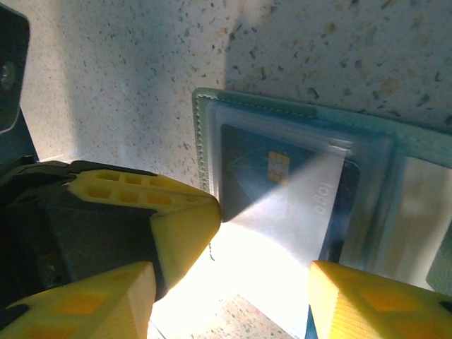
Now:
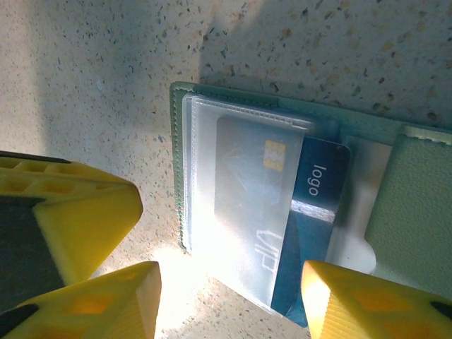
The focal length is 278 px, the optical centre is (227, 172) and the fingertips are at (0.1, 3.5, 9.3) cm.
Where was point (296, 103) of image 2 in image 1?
[340, 114]
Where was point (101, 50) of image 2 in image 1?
[123, 52]
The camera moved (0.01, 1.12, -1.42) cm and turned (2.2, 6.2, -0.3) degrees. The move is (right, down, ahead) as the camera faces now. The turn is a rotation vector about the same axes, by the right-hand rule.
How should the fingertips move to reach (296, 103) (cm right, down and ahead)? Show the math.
Match in image 1: (340, 114)
Lens distortion: small
Corrected for the turn = (340, 114) rotated by (-2.2, -6.2, 0.3) degrees = (306, 127)
Shift in y = 127 - 103 = 24 px
Pixels from centre = 127 - 172 = -45 px
Depth = (focal length · move down - pixels from centre · move ahead) / shift = (278 · 1.12 - (-45) · (-1.42)) / 24 = (311.36 - 63.9) / 24 = 247.46 / 24 = 10.3 cm
Right of the camera = (x - centre x) · depth / focal length = (296 - 227) · 10.3 / 278 = 2.6 cm
Down from the camera = (y - centre y) · depth / focal length = (103 - 172) · 10.3 / 278 = -2.6 cm
Offset = (right, down, depth) - fingertips = (2.6, -2.6, 10.3) - (0.1, 3.5, 9.3) = (2.5, -6.1, 1.0) cm
Would closing now pinch that exact spot? no
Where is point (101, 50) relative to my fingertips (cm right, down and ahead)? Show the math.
Match in image 1: (123, 52)
Lens distortion: small
Corrected for the turn = (123, 52) rotated by (-2.2, -6.2, 0.3) degrees = (90, 58)
Shift in x = 90 - 101 = -11 px
Pixels from centre = 90 - 227 = -137 px
Depth = (focal length · move right - pixels from centre · move ahead) / shift = (278 · 0.01 - (-137) · (-1.42)) / (-11) = (2.78 - 194.54) / (-11) = -191.76 / (-11) = 17.4 cm
Right of the camera = (x - centre x) · depth / focal length = (101 - 227) · 17.4 / 278 = -7.9 cm
Down from the camera = (y - centre y) · depth / focal length = (50 - 172) · 17.4 / 278 = -7.6 cm
Offset = (right, down, depth) - fingertips = (-7.9, -7.6, 17.4) - (0.1, 3.5, 9.3) = (-8.0, -11.1, 8.1) cm
Would closing now pinch that exact spot? no
